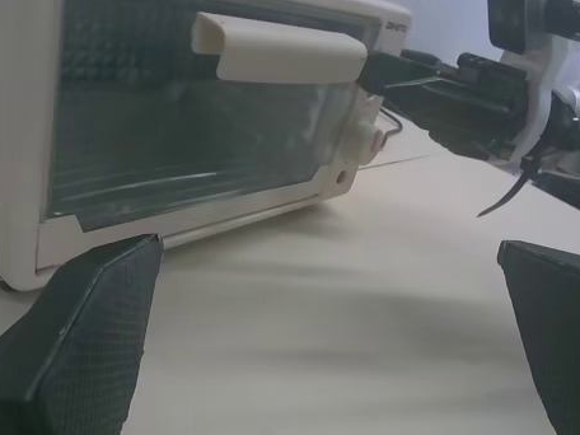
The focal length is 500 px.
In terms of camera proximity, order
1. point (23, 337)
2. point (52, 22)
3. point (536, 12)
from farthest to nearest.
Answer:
point (536, 12)
point (52, 22)
point (23, 337)

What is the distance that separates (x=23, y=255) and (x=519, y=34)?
28.2 cm

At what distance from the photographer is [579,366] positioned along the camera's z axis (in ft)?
0.239

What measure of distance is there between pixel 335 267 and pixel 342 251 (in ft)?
0.085

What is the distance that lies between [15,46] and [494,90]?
0.808ft

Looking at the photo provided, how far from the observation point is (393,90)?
310 millimetres

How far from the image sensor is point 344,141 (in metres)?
0.392

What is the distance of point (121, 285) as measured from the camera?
0.263 feet

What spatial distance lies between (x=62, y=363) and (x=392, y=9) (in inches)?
12.75

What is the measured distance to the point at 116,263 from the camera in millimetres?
79

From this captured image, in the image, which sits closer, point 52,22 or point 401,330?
point 52,22

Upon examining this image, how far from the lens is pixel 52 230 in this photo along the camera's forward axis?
0.239 meters

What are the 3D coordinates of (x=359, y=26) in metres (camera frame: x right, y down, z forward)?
(0.044, -0.121, 0.317)

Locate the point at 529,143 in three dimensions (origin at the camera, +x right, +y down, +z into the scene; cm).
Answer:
(14.2, -4.4, 29.4)

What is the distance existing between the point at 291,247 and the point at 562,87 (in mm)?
203

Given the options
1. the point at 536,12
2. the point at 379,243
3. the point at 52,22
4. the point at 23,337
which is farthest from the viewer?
the point at 379,243

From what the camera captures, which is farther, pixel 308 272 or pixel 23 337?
pixel 308 272

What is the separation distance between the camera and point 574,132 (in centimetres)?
30.1

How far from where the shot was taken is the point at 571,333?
0.075 meters

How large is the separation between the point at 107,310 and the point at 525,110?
11.08 inches

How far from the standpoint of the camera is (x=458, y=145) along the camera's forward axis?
0.311m

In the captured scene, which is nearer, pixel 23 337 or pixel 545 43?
pixel 23 337

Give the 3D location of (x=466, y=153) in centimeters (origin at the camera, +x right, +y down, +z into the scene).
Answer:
(11.1, -4.1, 31.5)
